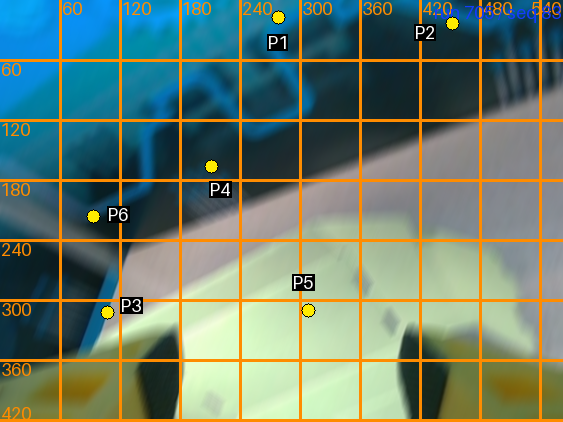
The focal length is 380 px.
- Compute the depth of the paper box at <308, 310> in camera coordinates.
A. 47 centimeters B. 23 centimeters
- B
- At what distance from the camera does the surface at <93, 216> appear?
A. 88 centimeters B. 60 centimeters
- A
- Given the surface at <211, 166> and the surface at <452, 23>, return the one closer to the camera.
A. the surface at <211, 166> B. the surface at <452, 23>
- B
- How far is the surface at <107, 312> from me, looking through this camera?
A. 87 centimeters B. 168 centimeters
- A
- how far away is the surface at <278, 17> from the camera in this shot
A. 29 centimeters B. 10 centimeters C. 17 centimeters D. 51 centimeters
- D
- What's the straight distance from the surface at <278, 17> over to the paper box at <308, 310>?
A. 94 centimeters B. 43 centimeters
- B
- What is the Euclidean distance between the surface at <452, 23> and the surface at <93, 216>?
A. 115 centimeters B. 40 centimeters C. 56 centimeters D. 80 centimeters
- D
